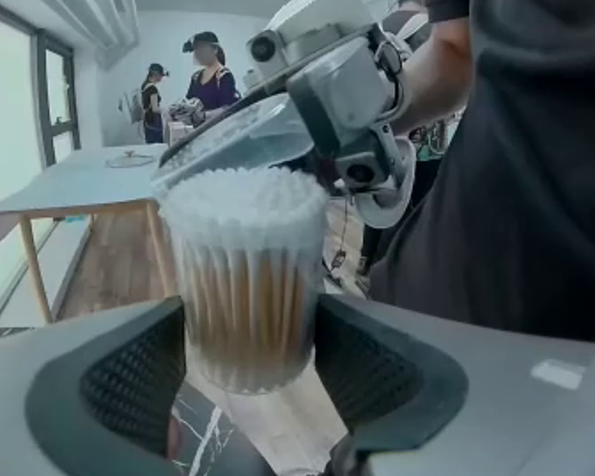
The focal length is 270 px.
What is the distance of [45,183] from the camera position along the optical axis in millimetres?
952

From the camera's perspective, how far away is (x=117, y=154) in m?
1.519

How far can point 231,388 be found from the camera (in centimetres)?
9.8

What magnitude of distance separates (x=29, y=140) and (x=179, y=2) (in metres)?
3.053

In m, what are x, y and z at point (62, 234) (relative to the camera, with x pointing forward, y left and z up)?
(1.769, 1.955, -0.083)

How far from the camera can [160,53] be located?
285.2 cm

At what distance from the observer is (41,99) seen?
1339 mm

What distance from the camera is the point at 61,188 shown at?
91.3cm

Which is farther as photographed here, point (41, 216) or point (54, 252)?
point (54, 252)

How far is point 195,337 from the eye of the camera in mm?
91

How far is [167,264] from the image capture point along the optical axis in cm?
119.2

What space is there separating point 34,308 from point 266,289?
1767mm

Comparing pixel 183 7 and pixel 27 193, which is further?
pixel 183 7

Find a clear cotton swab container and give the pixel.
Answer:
(247,291)

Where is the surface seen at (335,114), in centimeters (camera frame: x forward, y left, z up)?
(7.4, -1.2, 3.6)

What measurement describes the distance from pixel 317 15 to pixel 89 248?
244.8 centimetres

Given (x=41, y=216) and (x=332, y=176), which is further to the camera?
(x=41, y=216)

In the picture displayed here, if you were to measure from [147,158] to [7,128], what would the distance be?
1.011 m
